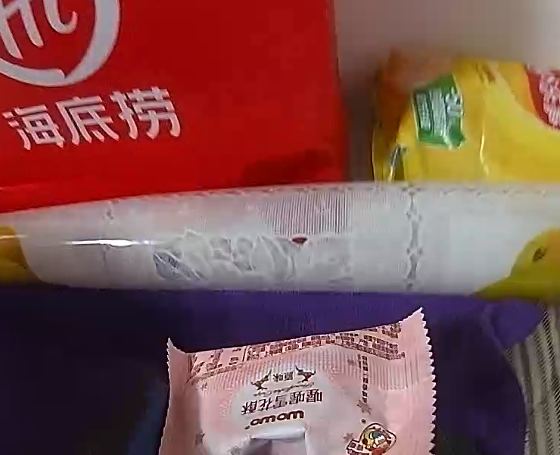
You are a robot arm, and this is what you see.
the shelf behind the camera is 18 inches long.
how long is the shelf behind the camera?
it's 18 inches long.

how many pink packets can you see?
just one

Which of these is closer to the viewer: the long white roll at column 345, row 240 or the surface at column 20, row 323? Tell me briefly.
I'd say the long white roll at column 345, row 240.

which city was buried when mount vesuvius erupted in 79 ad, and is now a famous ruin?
that was pompeii, though nearby herculaneum was buried too.

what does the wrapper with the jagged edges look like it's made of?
it looks like thin, shiny plastic film.

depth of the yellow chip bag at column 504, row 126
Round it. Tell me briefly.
The yellow chip bag at column 504, row 126 sits about 0.22 metres away.

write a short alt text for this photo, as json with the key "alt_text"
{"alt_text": "close-up of a red package with white chinese characters, a yellow packet, a long white wrapped item and a pink snack packet on purple fabric"}

